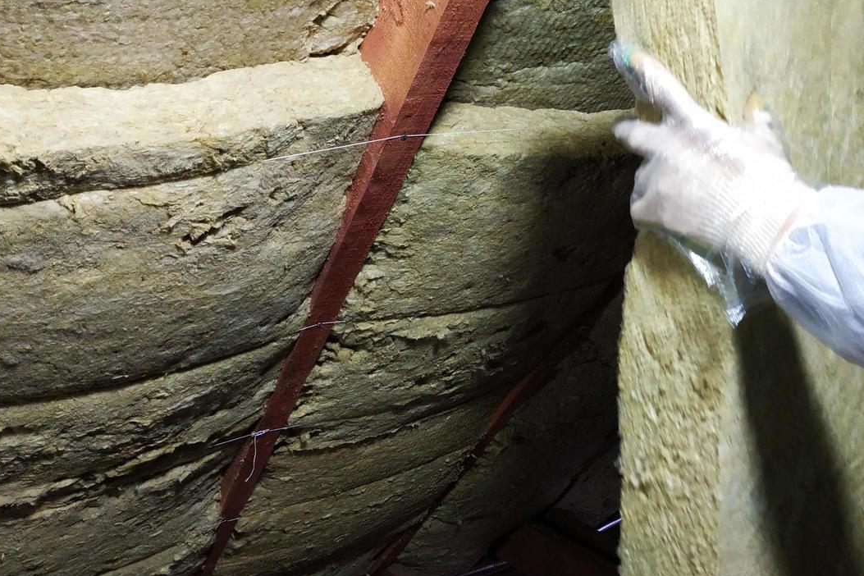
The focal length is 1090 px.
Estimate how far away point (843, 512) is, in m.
1.027
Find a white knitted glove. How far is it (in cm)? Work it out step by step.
Pixel: (708, 170)
Opposite edges: (611, 47), (775, 242)
Span in the image = √((775 − 611)² + (242 − 47)²) = 255 px
True span ≈ 20.0 cm
Distance from the camera = focal length × true span ÷ span in the image = 1090 × 20.0 ÷ 255 = 85.5 cm
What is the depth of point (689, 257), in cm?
88.6
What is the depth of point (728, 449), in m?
0.860
